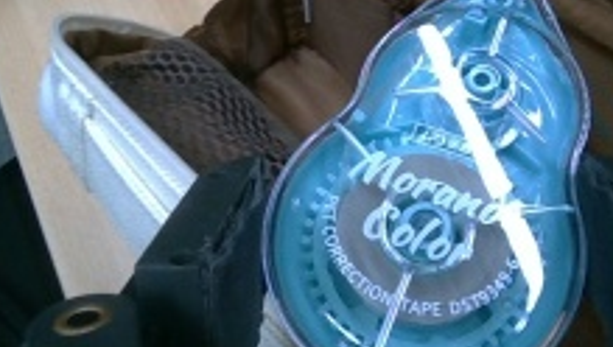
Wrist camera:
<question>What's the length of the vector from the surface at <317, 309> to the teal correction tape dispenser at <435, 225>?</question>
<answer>Looks like 1.9 centimetres.</answer>
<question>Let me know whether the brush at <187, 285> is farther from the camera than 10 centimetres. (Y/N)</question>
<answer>I can't see the brush here.</answer>
